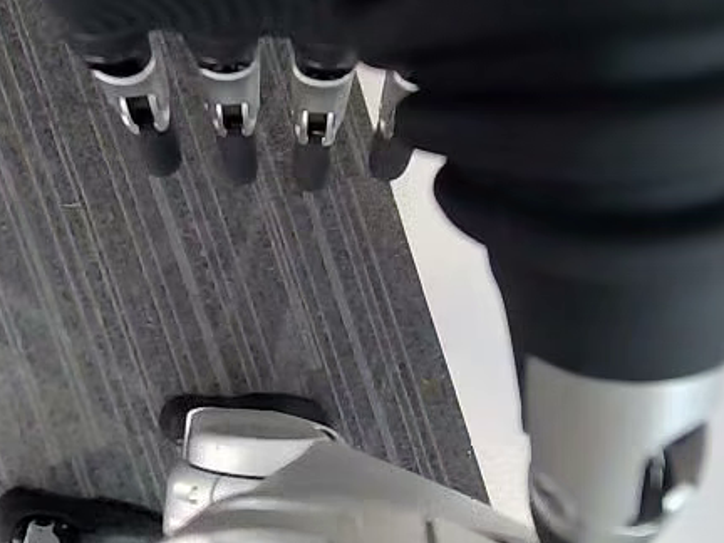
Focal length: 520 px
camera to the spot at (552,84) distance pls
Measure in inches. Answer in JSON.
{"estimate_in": 2.1}
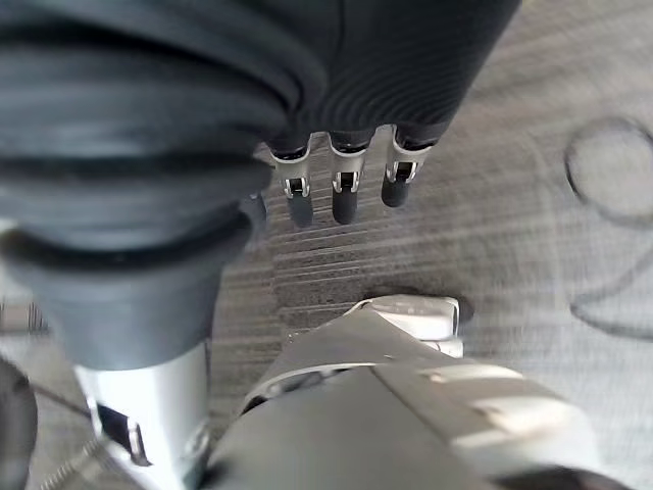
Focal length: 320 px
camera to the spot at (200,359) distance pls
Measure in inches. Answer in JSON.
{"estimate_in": 2.7}
